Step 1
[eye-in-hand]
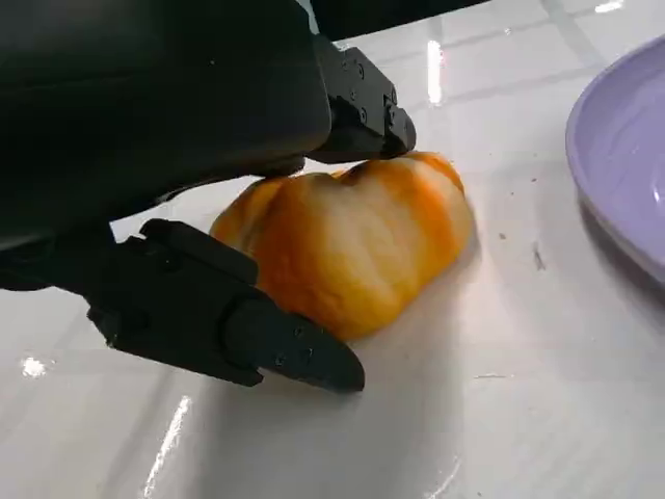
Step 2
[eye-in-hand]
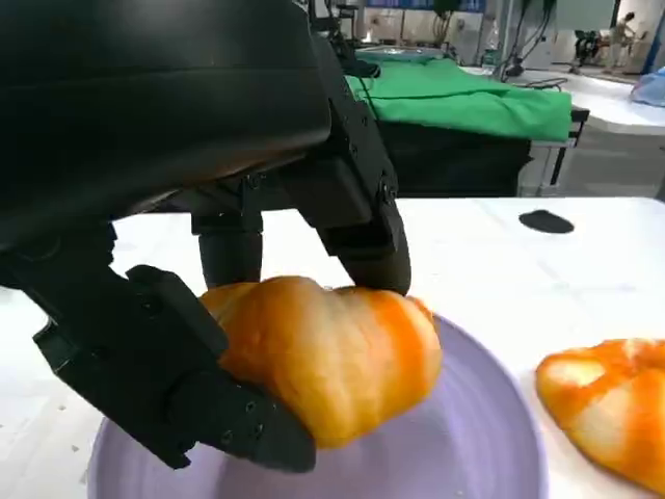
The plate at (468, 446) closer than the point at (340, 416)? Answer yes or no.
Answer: no
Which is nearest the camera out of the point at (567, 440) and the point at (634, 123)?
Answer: the point at (567, 440)
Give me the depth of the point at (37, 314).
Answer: 11.5 in
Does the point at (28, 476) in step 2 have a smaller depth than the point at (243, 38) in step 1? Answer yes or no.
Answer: no
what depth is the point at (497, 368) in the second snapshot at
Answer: 8.7 in
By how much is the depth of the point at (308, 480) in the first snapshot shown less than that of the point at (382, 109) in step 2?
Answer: 20.2 in
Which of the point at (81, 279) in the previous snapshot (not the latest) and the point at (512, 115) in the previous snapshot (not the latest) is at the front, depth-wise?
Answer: the point at (81, 279) in the previous snapshot (not the latest)
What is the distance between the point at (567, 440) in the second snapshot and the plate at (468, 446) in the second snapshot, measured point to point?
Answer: 2.2 in
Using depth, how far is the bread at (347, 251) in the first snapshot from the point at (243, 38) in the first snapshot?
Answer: 2.8 in
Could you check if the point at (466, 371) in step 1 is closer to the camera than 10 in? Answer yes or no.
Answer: yes
